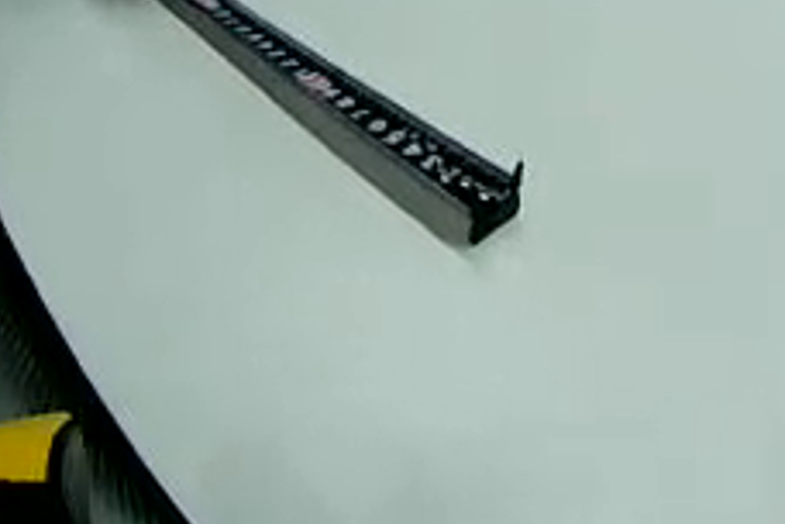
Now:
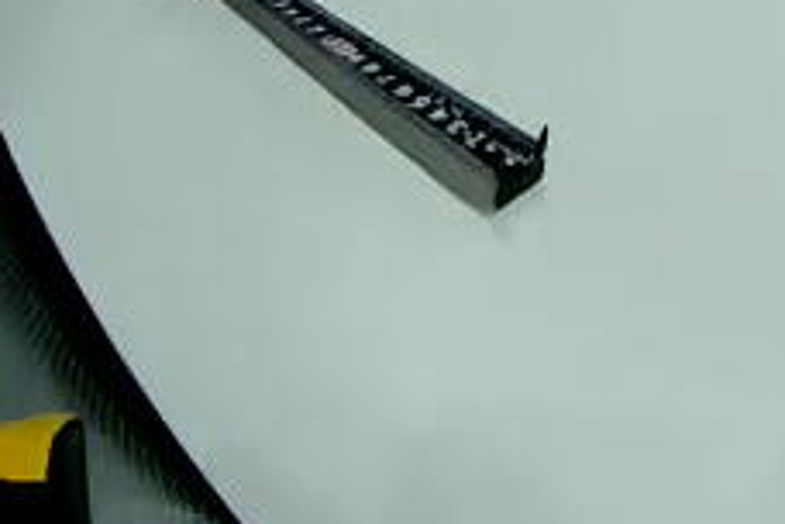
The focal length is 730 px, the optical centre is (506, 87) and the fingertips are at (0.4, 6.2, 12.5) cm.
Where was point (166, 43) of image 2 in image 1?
[142, 75]
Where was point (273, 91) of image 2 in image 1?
[247, 125]
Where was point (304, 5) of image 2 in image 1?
[278, 37]
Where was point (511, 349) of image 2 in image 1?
[488, 383]
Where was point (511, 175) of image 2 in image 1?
[485, 211]
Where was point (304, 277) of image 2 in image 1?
[280, 314]
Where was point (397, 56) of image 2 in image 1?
[370, 90]
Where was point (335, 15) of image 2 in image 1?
[308, 48]
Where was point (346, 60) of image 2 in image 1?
[320, 94]
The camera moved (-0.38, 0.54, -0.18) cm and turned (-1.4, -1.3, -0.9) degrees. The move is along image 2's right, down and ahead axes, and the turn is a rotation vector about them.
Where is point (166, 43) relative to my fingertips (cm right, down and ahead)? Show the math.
In image 1: (142, 75)
Lens distortion: too large to triangulate
Depth by eye ≈ 31.5 cm
Right of the camera ≈ -15.9 cm
Down from the camera ≈ -2.1 cm
From the fingertips = (right, down, depth) - fingertips = (-15.9, -2.1, 31.5) - (0.4, 6.2, 12.5) = (-16.3, -8.3, 19.0) cm
Is that point where the fingertips would close? no
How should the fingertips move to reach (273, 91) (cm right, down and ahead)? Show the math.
In image 1: (247, 125)
Lens distortion: too large to triangulate
Depth by eye ≈ 29.2 cm
Right of the camera ≈ -9.6 cm
Down from the camera ≈ 0.1 cm
From the fingertips = (right, down, depth) - fingertips = (-9.6, 0.1, 29.2) - (0.4, 6.2, 12.5) = (-10.0, -6.1, 16.7) cm
Is that point where the fingertips would close? no
